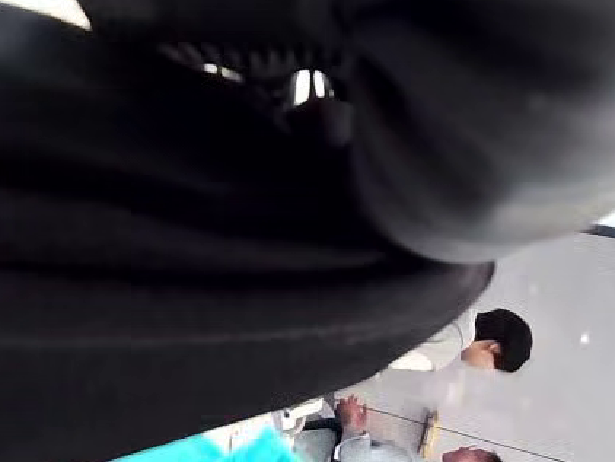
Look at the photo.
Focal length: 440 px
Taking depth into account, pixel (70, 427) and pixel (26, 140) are 4.3 centimetres apart.
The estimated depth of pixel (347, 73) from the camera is 6.4 centimetres.
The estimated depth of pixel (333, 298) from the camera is 7.4 centimetres.
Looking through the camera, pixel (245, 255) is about 7.2 centimetres away.
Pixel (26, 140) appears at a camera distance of 6.7 centimetres.
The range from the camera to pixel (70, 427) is 6.7 centimetres.
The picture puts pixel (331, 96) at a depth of 7.2 centimetres.
